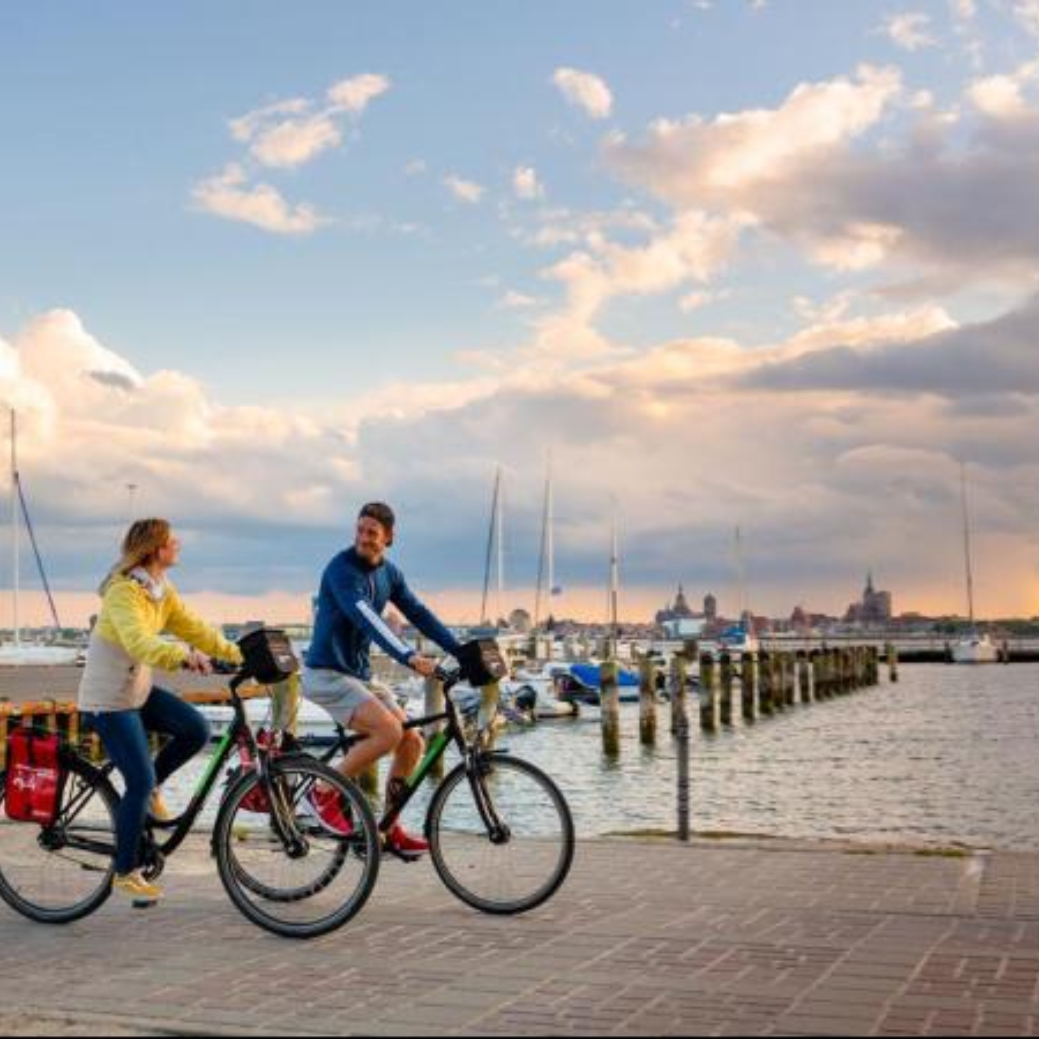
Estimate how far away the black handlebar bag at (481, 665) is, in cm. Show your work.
Edge pixels: (474, 638), (487, 685)
Real size ≈ 26.3 cm
Size in pixels = √((487 - 474)² + (685 - 638)²) = 49 px
Focal length ≈ 1460 px
Depth = focal length · real size / size in pixels = 1460 · 26.3 / 49 = 783.6 cm
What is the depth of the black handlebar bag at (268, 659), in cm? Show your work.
Edge pixels: (241, 657), (297, 657)
Real size ≈ 28.0 cm
Size in pixels = 297 - 241 = 56 px
Depth = focal length · real size / size in pixels = 1460 · 28.0 / 56 = 730.0 cm
